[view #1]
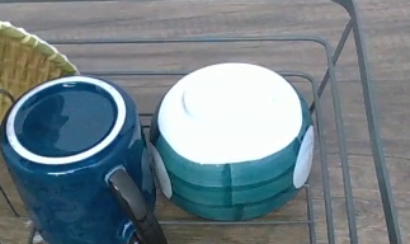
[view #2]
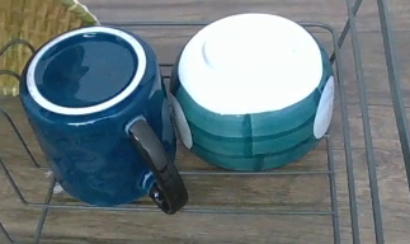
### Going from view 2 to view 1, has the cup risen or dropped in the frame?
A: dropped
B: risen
A

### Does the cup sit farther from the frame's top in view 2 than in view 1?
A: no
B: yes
A

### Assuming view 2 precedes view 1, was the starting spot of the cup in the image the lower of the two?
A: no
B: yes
A

